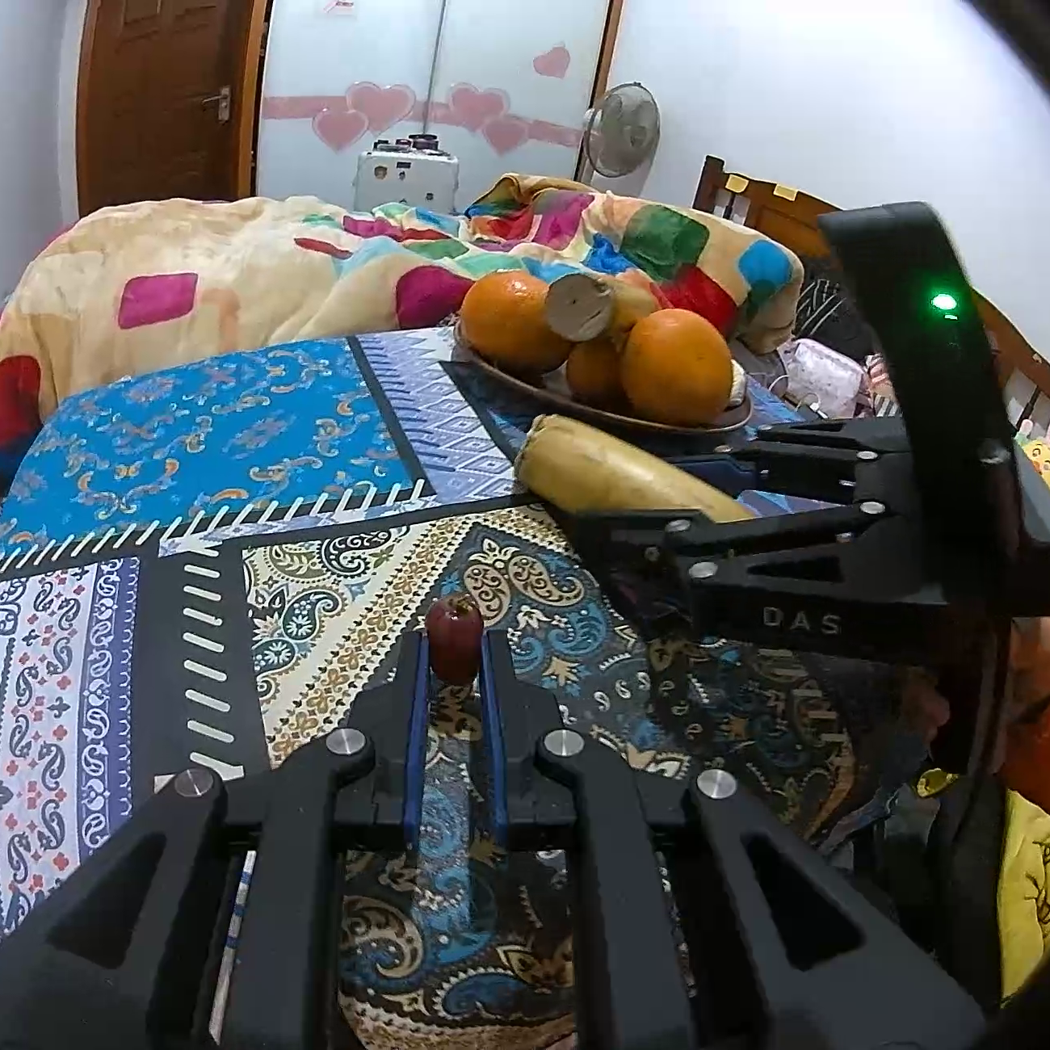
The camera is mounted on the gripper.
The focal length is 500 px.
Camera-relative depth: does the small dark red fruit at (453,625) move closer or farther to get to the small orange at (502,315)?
farther

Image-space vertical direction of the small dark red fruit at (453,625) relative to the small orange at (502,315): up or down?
down

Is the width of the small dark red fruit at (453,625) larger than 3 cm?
no

